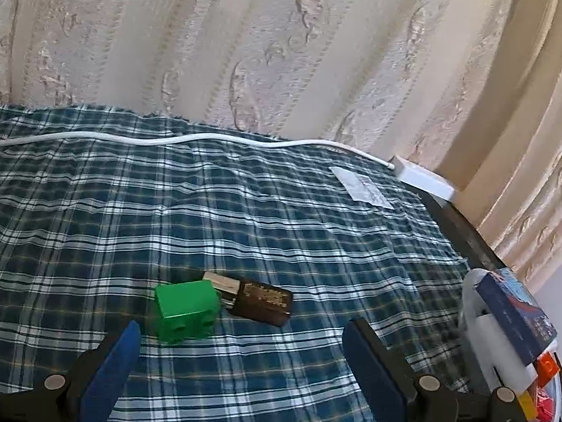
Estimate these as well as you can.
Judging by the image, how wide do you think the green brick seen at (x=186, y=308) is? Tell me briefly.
It measures about 0.033 m.

